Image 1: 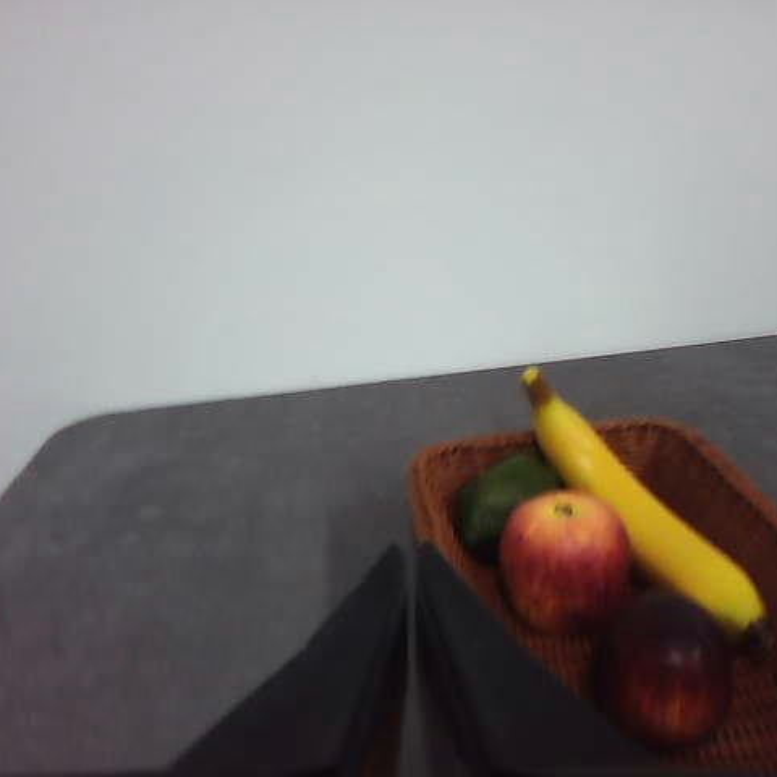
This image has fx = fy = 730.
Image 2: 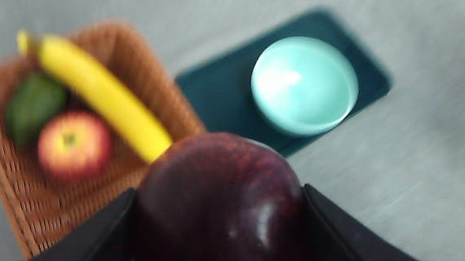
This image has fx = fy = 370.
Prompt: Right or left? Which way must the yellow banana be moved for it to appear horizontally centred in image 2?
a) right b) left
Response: a)

